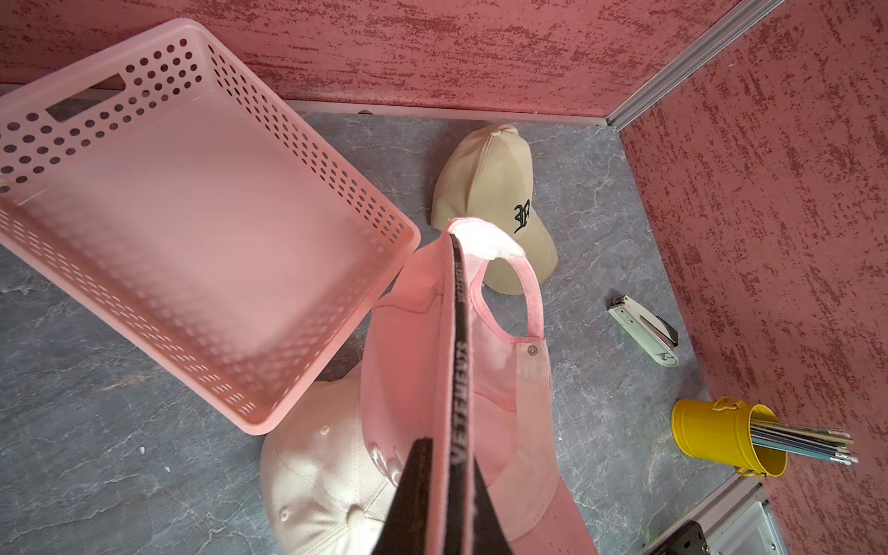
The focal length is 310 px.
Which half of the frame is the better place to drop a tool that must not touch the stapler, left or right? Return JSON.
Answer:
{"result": "left"}
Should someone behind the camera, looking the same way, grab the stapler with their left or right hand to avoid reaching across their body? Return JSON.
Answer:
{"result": "right"}
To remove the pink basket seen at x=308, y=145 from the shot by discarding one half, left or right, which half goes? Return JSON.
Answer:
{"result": "left"}
